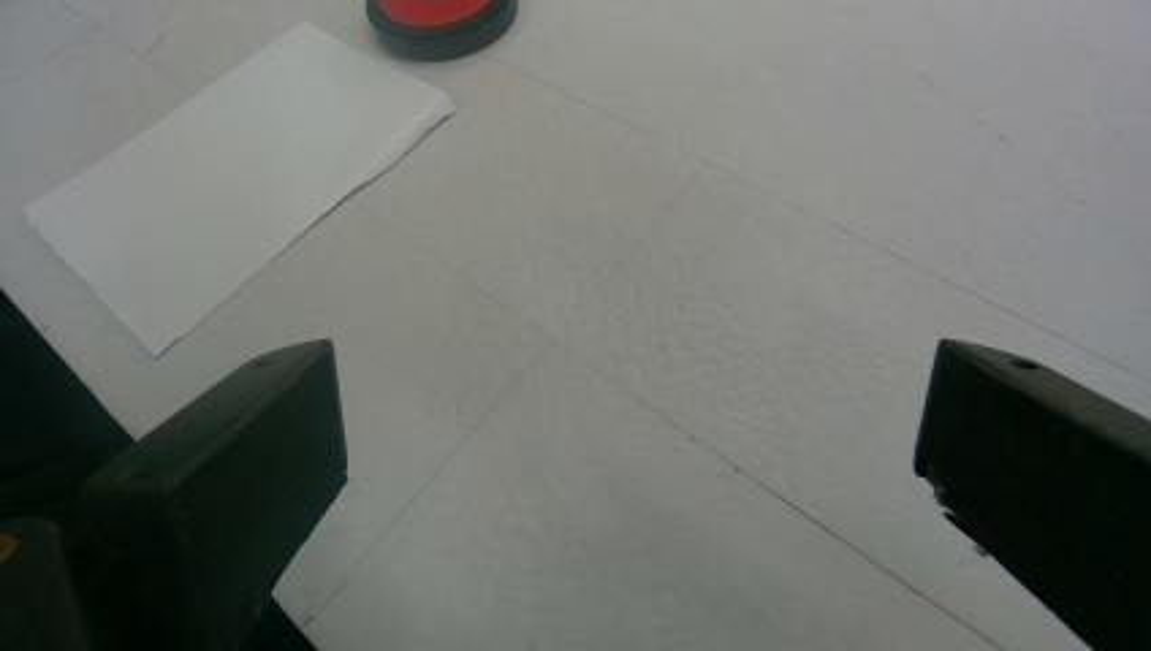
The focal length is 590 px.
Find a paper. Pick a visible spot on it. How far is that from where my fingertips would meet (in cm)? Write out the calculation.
Where the fingertips would meet: pixel (621, 358), depth ≈ 11.2 cm
Paper: pixel (232, 177), depth ≈ 24.0 cm
Ahead = object depth - fingertip depth = 24.0 - 11.2 = 12.8 cm
Right of the fingertips ≈ -14.9 cm
Down from the fingertips ≈ -6.6 cm
Straight-line distance = √(ahead² + right² + down²) = √(12.8² + (-14.9)² + (-6.6)²) = 20.7 cm
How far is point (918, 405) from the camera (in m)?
0.173
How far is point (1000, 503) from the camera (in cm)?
7.6
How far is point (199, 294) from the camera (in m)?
0.214
